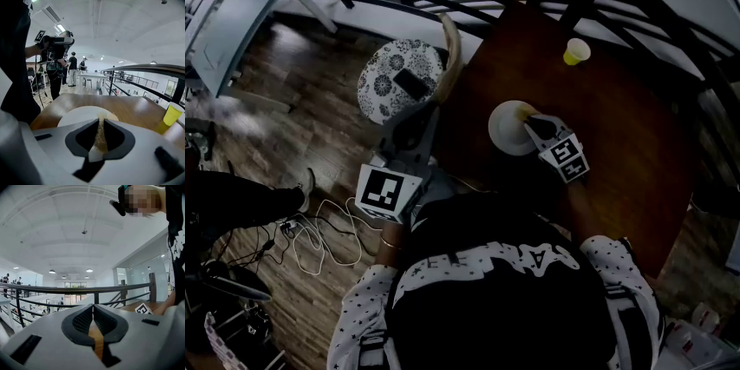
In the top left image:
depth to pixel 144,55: 2.8 m.
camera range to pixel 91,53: 3.7 m.
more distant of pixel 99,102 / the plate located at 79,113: Pixel 99,102.
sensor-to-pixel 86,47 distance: 3.5 m.
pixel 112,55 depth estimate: 3.5 m.
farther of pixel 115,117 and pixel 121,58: Pixel 121,58.
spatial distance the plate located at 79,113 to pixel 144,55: 6.0 m.
